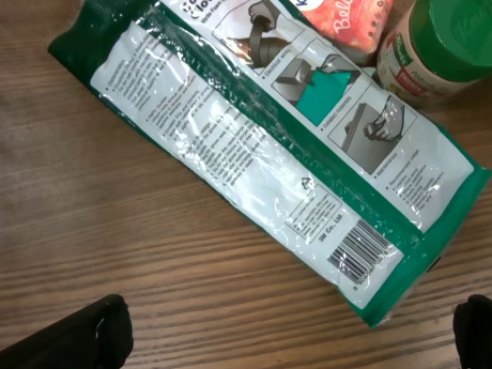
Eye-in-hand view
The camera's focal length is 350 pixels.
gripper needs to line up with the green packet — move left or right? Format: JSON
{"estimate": "left"}

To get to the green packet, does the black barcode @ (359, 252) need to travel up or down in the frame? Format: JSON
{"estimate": "up"}

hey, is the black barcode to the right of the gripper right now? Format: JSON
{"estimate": true}

